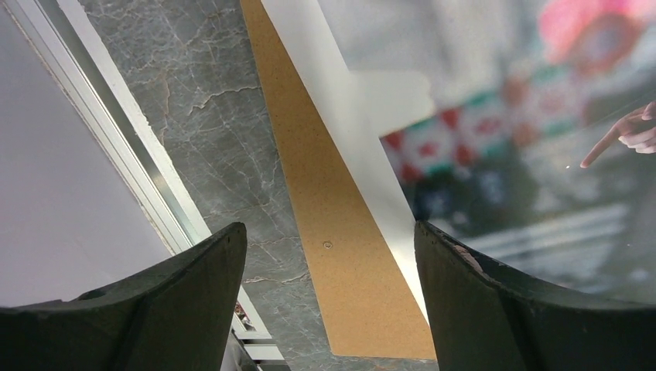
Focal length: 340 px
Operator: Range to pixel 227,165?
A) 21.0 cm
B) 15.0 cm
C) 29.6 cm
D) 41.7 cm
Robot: B) 15.0 cm
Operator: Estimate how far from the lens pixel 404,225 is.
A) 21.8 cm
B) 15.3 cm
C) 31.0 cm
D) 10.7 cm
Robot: B) 15.3 cm
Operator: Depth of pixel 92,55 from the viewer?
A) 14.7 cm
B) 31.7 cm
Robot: A) 14.7 cm
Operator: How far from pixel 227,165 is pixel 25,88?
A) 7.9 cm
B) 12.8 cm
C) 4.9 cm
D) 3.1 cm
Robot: B) 12.8 cm
